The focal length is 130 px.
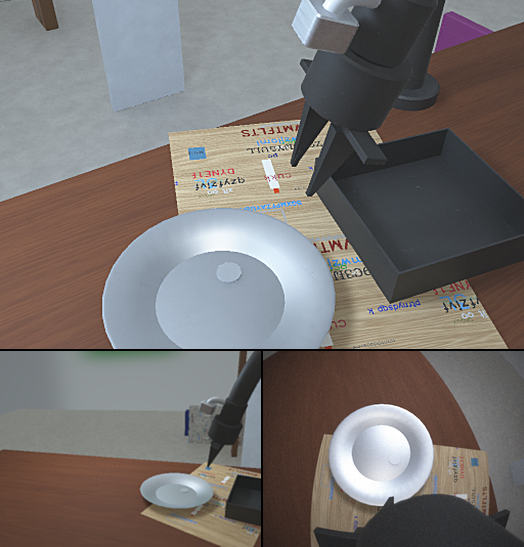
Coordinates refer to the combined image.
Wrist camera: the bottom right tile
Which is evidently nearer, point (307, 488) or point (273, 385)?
point (307, 488)

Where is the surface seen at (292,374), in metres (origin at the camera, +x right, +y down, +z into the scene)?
(-0.389, -0.288, 0.327)

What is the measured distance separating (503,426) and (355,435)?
1.78m

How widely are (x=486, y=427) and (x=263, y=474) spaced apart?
1708 mm

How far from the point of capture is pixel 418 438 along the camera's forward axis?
10.22 inches

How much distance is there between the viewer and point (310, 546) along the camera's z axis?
0.587 feet

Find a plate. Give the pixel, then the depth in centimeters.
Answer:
[373,450], 25.3 centimeters

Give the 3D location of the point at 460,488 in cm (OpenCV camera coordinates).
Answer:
(14.5, 8.7, 24.4)

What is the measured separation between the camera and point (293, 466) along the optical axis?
0.23 metres

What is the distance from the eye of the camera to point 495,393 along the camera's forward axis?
1400 millimetres

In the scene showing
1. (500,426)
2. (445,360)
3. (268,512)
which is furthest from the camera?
(445,360)

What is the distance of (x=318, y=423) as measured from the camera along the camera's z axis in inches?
10.58

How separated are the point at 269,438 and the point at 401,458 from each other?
375 mm

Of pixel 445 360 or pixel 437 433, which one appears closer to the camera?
pixel 437 433

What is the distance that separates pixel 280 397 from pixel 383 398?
364 millimetres

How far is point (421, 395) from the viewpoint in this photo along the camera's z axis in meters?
0.31

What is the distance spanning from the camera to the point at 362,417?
26.4 centimetres

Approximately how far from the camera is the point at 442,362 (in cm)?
145.7
